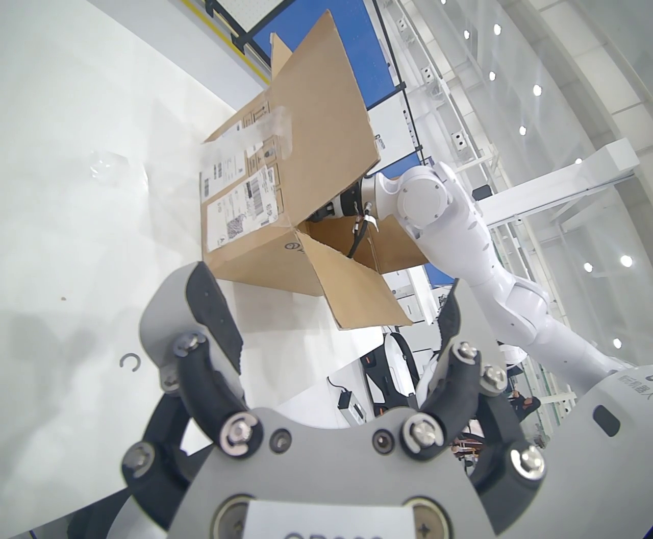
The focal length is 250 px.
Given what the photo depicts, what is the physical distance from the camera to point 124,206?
0.270 m

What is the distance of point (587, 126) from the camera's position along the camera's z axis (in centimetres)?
372.7

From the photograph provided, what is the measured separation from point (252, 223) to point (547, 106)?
6481 millimetres

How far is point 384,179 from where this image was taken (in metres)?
0.401

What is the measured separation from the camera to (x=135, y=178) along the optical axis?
0.954 ft

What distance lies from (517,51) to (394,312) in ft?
21.975

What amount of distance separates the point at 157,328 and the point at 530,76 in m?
6.752

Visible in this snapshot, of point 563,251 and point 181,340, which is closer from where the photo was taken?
point 181,340

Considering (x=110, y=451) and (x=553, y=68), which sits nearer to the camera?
(x=110, y=451)

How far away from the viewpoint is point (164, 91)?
1.208 feet

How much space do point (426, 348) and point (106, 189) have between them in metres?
3.376

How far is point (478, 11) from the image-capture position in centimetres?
452.8

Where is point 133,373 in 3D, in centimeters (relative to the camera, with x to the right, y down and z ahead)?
(-19.7, 10.3, 23.0)

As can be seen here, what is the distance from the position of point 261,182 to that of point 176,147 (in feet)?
0.585

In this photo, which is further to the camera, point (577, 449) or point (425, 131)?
point (425, 131)

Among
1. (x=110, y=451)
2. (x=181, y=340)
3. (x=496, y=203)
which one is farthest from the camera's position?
(x=496, y=203)

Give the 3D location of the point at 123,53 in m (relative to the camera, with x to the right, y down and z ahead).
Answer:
(-0.305, -0.314, 0.320)

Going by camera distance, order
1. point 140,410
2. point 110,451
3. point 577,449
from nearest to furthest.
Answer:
point 110,451 → point 140,410 → point 577,449

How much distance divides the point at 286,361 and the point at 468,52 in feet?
25.037

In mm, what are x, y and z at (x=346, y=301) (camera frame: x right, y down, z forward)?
(15, 34, 262)

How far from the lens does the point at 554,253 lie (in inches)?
215.12

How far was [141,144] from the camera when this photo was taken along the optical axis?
30.9 cm

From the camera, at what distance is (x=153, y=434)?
71 millimetres
